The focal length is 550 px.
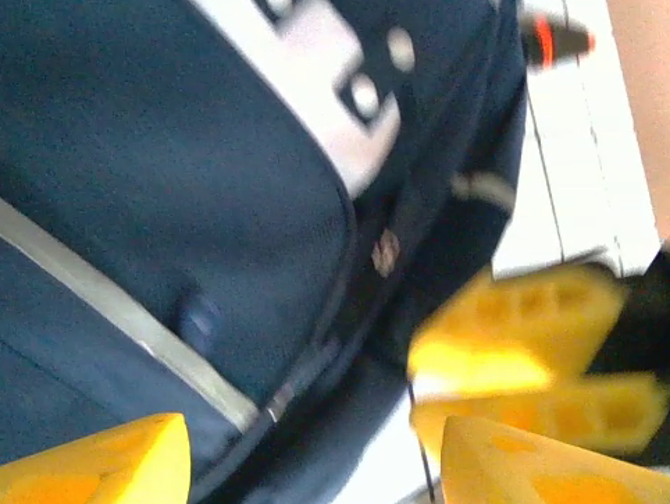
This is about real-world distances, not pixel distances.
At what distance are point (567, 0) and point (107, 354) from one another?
535 mm

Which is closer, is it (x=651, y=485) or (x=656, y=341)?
(x=651, y=485)

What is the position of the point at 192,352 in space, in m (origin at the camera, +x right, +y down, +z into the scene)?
(-0.044, 0.031, 0.166)

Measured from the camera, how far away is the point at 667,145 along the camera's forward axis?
59.6 centimetres

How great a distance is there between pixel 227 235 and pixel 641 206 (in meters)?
0.516

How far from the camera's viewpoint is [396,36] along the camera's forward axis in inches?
10.27

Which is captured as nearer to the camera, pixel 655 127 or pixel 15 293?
pixel 15 293

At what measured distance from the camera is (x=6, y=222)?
13.9cm

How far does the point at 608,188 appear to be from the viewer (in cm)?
52.0

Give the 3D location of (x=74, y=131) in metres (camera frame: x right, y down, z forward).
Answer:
(-0.075, -0.035, 0.153)

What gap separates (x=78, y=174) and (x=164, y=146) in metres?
0.028

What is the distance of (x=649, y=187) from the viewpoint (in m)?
0.610

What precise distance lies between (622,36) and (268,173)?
576 millimetres

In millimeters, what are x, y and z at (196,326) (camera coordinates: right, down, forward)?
(-43, 23, 170)

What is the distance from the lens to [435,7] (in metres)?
0.280

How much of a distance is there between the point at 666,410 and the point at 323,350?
11.2 cm

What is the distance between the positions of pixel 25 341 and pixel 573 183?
45.0 cm

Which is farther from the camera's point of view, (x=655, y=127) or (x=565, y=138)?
(x=655, y=127)

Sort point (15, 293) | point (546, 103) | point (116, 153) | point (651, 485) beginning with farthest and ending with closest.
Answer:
point (546, 103), point (116, 153), point (15, 293), point (651, 485)

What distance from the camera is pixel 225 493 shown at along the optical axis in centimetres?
18.0

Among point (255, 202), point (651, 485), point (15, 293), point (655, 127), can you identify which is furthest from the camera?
point (655, 127)

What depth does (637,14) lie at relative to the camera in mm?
601

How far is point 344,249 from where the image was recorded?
218 mm
